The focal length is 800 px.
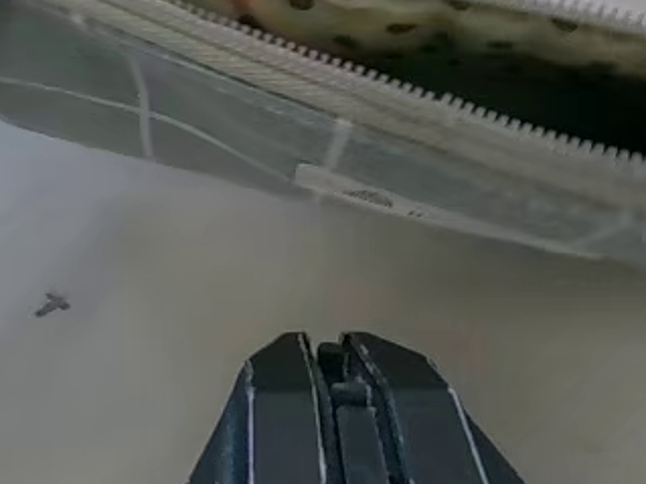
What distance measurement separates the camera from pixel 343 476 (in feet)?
0.220

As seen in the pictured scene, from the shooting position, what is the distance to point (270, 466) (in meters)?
0.066

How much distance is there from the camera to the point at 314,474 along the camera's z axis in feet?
0.215

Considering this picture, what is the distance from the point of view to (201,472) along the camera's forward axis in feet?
0.225

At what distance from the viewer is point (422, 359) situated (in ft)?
0.276
